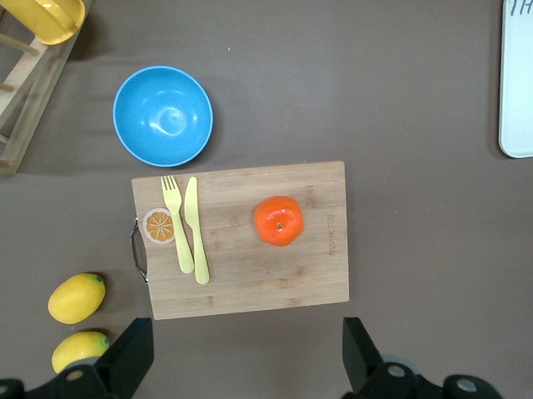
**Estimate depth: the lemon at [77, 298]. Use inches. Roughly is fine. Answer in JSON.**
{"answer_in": 19}

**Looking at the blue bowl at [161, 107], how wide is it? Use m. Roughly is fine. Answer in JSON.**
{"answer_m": 0.13}

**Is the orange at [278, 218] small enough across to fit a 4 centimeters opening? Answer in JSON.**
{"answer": false}

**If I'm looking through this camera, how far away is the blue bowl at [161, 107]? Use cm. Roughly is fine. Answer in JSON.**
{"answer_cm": 47}

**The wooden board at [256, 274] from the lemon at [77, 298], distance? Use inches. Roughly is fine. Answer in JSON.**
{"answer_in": 11}

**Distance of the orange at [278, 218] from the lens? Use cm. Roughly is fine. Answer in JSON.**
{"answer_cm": 45}

